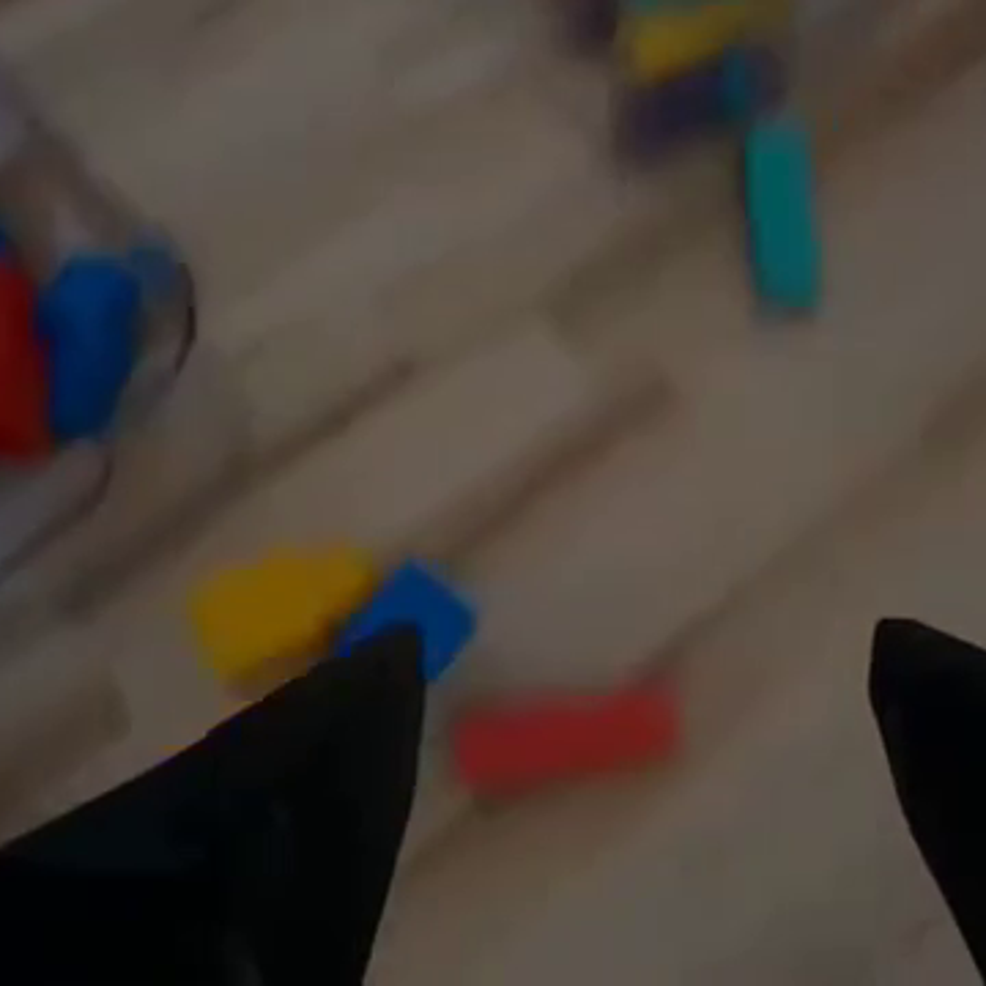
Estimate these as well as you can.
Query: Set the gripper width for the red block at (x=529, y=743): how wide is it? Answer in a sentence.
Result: I'd estimate 1.1 inches.
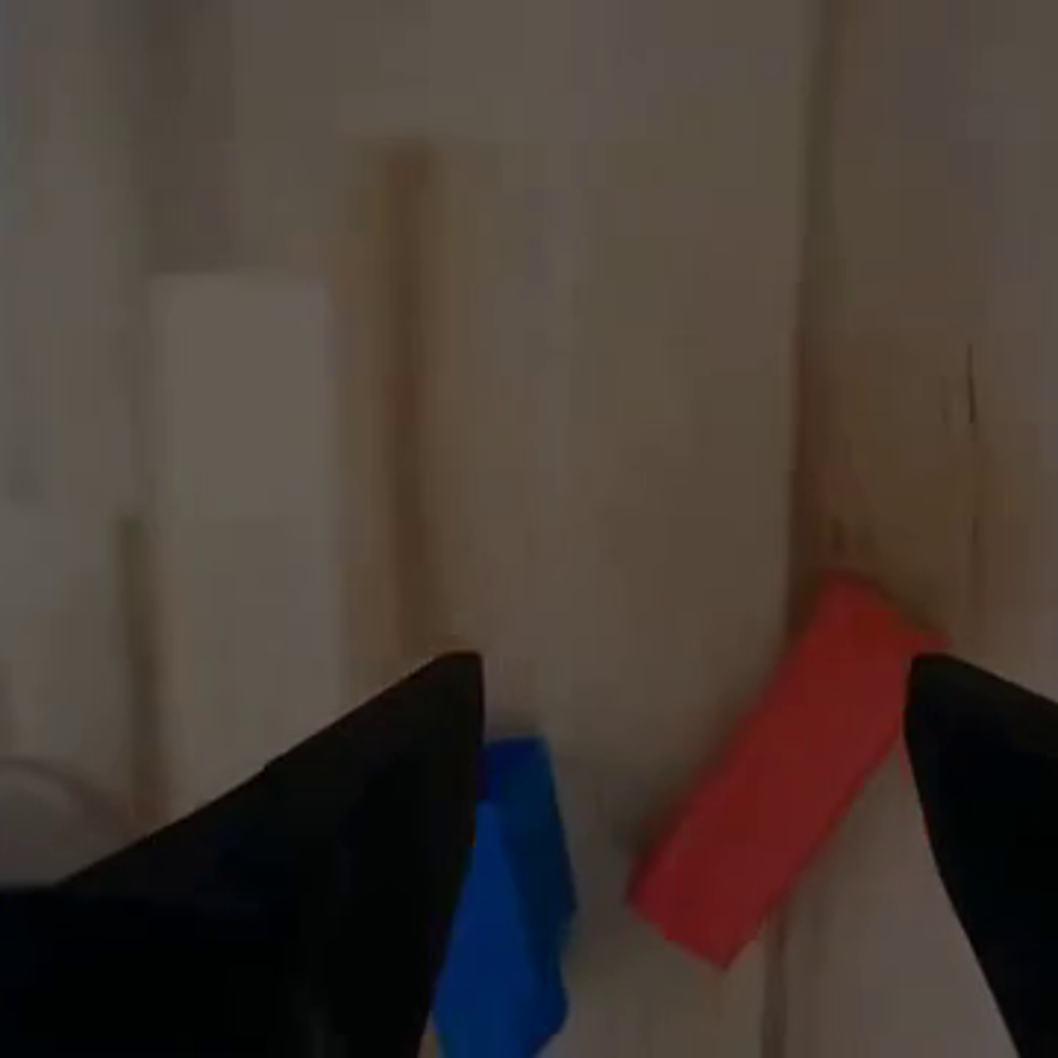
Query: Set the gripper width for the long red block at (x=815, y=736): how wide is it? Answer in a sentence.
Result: I'd estimate 0.9 inches.
